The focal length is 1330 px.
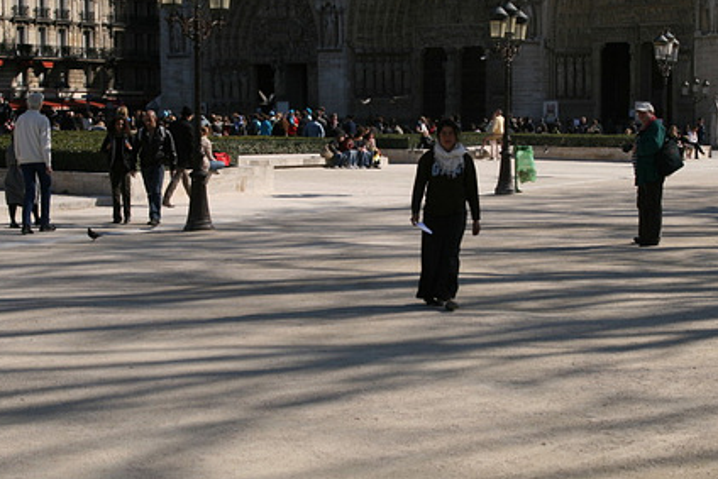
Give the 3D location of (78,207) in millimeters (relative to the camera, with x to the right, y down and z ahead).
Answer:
(-4092, -470, 19444)

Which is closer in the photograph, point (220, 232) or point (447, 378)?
point (447, 378)

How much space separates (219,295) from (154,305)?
26.5 inches

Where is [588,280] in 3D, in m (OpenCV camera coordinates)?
(1.96, 0.35, 11.28)

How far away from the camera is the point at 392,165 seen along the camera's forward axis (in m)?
34.9

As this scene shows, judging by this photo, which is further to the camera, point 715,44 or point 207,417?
point 715,44

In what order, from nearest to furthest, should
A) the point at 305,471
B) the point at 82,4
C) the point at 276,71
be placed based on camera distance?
the point at 305,471 → the point at 276,71 → the point at 82,4

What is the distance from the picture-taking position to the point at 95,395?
692 centimetres

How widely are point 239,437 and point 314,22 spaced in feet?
153

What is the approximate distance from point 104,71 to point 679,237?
2151 inches

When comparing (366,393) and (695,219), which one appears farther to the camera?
(695,219)

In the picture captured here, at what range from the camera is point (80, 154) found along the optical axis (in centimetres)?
2148

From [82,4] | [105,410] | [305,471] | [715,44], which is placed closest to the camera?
[305,471]

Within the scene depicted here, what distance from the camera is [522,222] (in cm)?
1694

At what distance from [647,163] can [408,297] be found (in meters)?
4.66

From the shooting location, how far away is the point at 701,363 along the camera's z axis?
7687mm

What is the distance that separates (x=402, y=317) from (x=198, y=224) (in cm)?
713

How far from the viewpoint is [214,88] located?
54.9 metres

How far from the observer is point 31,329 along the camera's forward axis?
896cm

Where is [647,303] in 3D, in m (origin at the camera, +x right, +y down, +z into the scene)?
(2.18, 0.49, 9.97)

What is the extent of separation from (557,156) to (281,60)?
18.3 meters

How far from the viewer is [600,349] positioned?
811 cm

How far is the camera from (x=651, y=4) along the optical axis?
45.0 metres
